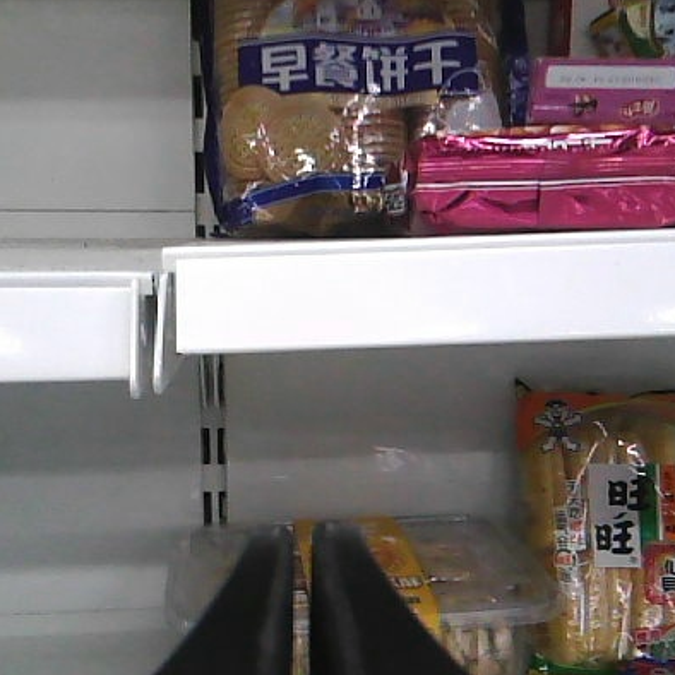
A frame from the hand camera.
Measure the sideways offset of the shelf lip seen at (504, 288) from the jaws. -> 6.3 cm right
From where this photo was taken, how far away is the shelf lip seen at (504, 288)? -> Approx. 25.1 cm
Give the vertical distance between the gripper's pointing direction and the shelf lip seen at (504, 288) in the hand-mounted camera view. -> 0.6 cm up
